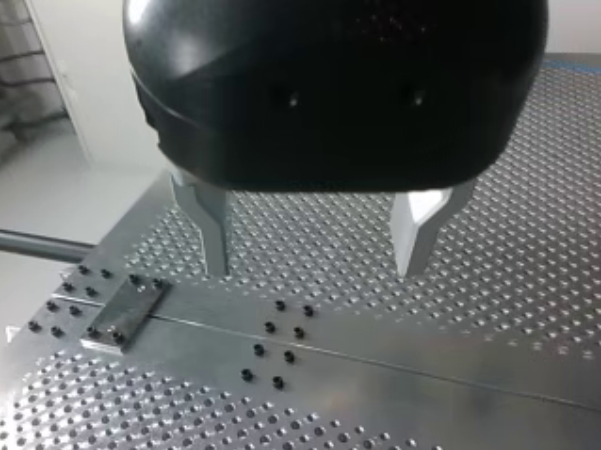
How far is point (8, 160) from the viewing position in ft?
7.555

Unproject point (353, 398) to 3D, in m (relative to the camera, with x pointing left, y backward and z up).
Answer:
(-0.045, -0.483, -0.147)

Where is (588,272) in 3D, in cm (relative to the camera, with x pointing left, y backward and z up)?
(-28.3, -58.1, -4.7)

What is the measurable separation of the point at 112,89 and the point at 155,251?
144.8cm

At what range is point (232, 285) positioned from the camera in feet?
1.995

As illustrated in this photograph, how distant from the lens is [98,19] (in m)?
1.782

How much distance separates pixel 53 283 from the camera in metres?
1.774

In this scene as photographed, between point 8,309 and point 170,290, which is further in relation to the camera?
point 8,309

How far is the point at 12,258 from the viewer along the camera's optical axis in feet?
6.190

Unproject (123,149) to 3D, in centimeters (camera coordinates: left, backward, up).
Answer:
(65.5, -209.8, 27.9)

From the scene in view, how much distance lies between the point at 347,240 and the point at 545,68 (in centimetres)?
52.9

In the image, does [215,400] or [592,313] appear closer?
[215,400]

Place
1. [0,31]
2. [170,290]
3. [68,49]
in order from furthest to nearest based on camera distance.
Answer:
[0,31], [68,49], [170,290]

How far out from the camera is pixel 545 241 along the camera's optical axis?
0.623 metres

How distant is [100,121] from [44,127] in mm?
553

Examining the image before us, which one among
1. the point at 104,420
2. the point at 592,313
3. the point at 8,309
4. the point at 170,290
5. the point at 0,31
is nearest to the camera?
the point at 104,420

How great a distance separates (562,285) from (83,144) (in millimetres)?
1934

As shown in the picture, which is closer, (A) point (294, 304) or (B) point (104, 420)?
(B) point (104, 420)

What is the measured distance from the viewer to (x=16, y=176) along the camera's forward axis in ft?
7.216

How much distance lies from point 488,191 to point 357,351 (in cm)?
29.6

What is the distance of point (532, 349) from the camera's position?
0.511 meters

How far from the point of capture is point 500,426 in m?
0.453

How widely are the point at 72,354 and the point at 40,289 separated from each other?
4.441 feet
